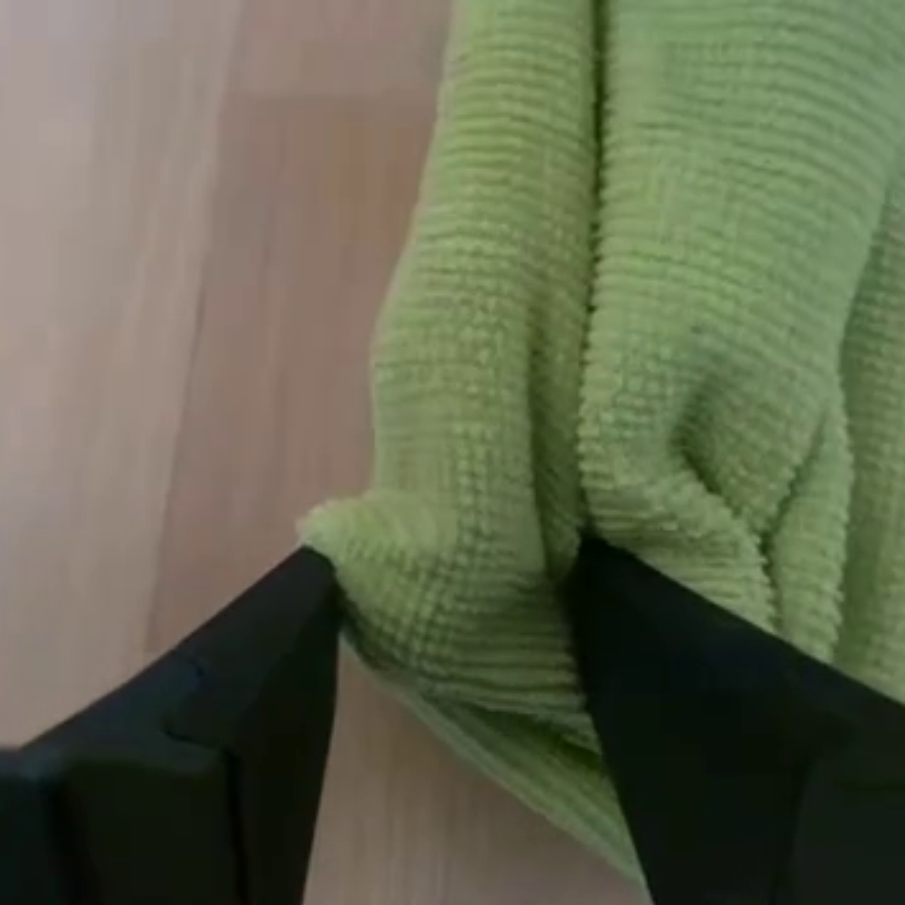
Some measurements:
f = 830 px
Please say distance from gripper finger tip until the cloth @ 786,342. Round it. Don't use digits. -> Six centimetres.
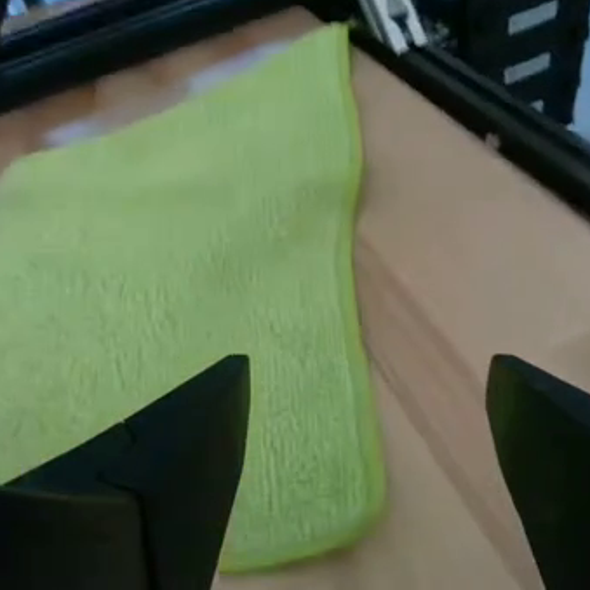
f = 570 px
Please say distance from gripper finger tip until the towel @ 145,258. Round it. Don't use digits. -> Fourteen centimetres.
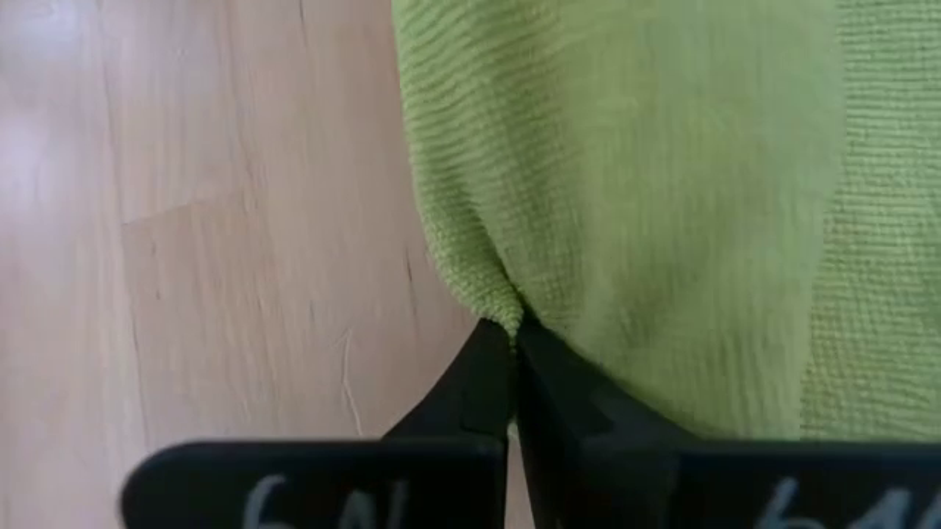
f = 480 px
Please say distance from gripper finger tip until the cloth @ 687,243. Round it. Don't use digits. -> Four centimetres.
